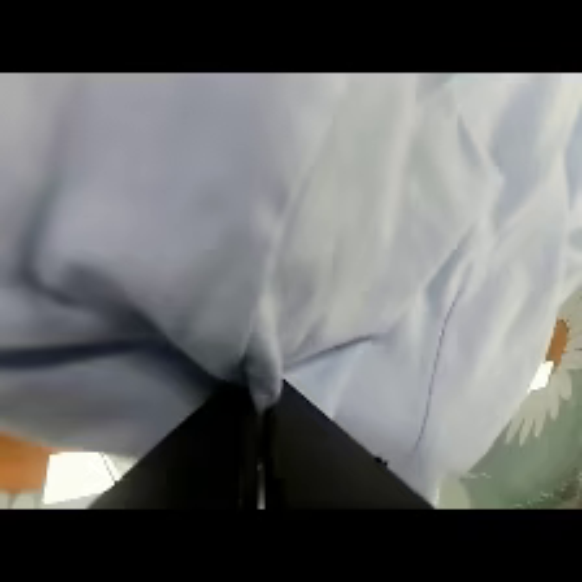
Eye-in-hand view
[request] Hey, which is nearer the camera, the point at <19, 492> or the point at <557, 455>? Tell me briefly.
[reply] Closer: the point at <19, 492>
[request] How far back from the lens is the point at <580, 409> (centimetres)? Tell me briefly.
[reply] 41.7 centimetres or so.
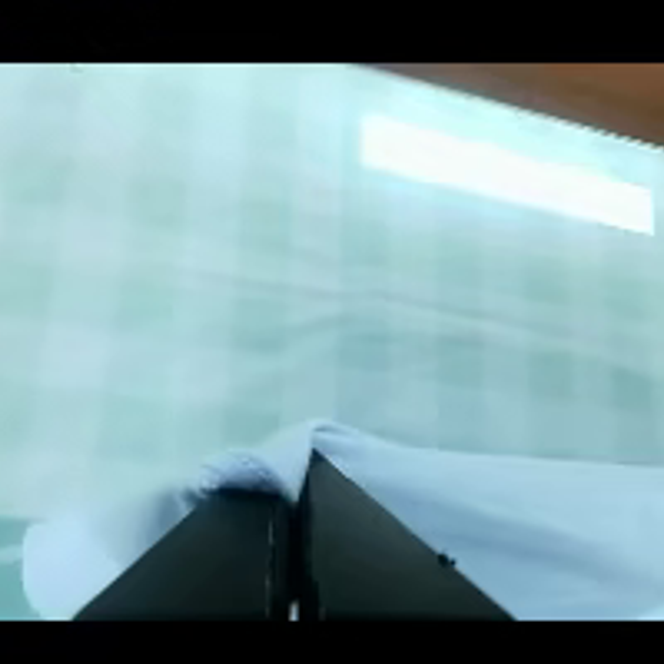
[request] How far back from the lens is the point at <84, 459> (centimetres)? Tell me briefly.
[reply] 46.3 centimetres or so.
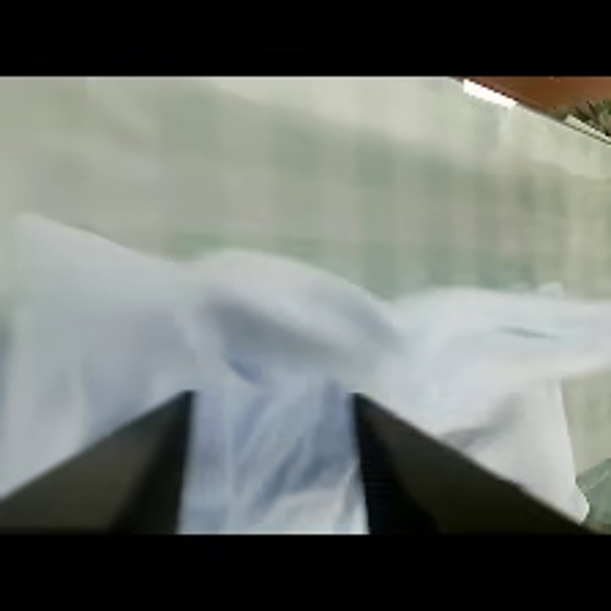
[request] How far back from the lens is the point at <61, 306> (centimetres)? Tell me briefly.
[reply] 27.7 centimetres or so.
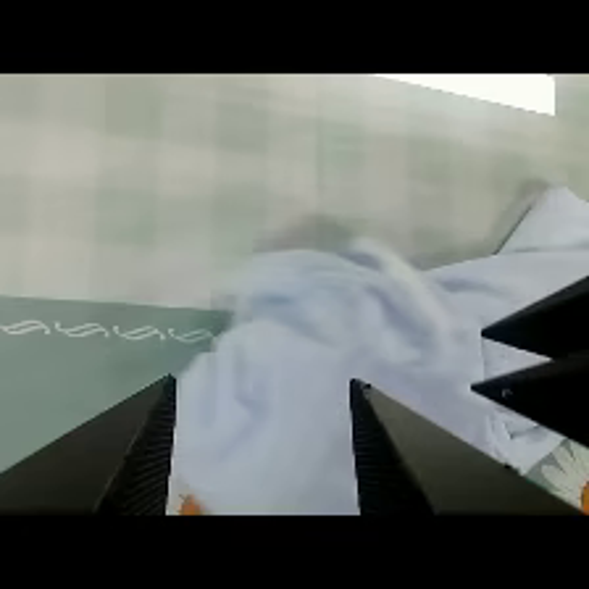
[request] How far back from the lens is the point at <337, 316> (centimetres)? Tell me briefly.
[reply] 44.9 centimetres or so.
